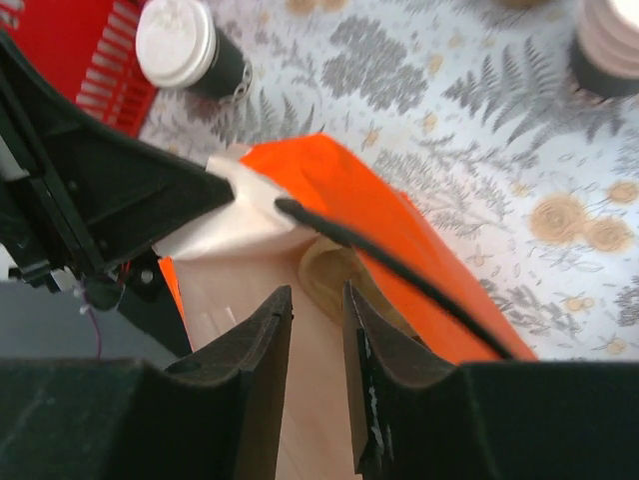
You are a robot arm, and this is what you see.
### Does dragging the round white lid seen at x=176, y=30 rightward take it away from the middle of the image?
no

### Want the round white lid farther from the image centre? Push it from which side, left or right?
right

